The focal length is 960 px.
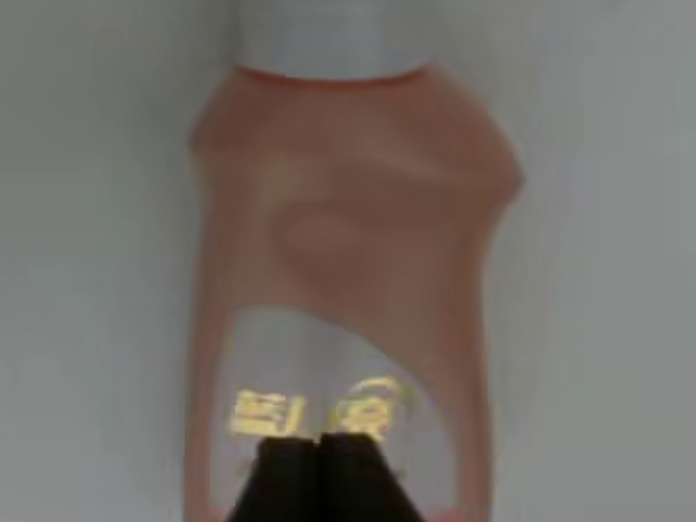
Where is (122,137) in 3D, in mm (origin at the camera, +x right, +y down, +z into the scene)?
(-37, -20, 153)

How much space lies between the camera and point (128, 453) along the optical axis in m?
0.177

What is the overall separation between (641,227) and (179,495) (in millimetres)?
97

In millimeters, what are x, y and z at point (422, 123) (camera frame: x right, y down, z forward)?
(12, -22, 156)

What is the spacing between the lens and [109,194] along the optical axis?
0.513 feet

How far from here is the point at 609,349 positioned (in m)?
0.180

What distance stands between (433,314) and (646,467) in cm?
5.6

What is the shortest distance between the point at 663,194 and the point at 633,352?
0.101 feet

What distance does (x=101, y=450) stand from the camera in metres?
0.175

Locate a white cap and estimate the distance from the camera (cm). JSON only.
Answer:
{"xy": [332, 0], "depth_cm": 14.8}

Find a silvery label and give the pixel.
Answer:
[310, 361]

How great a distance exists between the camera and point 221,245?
161 mm

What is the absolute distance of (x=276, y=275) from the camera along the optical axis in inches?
6.40

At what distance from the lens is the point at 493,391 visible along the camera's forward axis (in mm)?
181

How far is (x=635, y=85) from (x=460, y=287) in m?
0.044

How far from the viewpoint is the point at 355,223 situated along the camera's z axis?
15.9 cm

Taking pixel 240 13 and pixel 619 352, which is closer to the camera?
pixel 240 13
